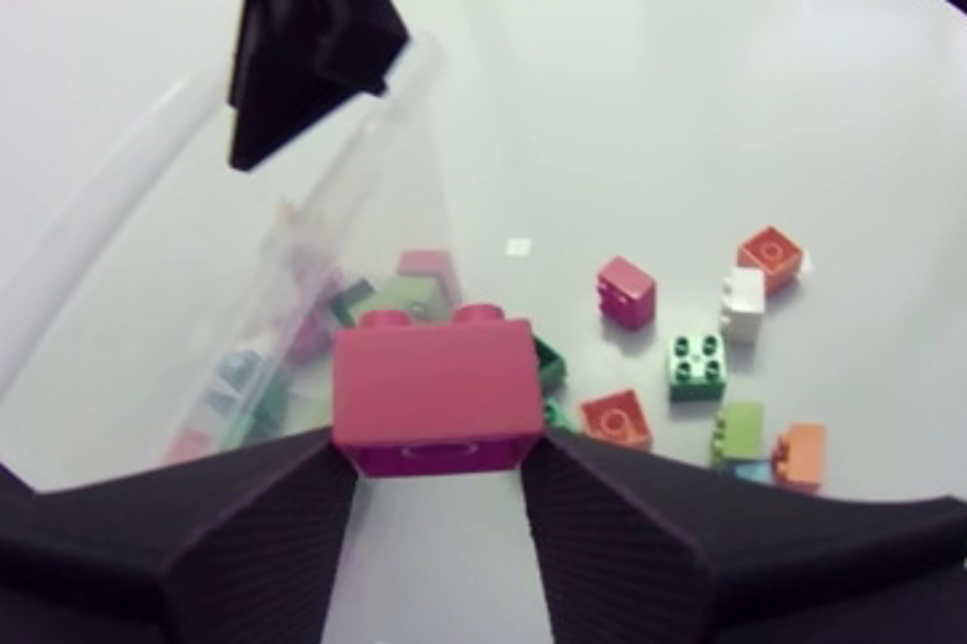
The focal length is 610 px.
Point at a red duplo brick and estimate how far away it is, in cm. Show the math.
Location: (439, 386)
Edge pixels: (333, 399), (538, 387)
Size in pixels = √((538 - 333)² + (399 - 387)²) = 205 px
Physical size ≈ 3.4 cm
Depth = focal length × physical size / size in pixels = 610 × 3.4 / 205 = 10.1 cm
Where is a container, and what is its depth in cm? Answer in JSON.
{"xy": [182, 215], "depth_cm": 36.1}
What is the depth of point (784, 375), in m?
0.30
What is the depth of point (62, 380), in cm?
28.5
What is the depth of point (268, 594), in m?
0.06
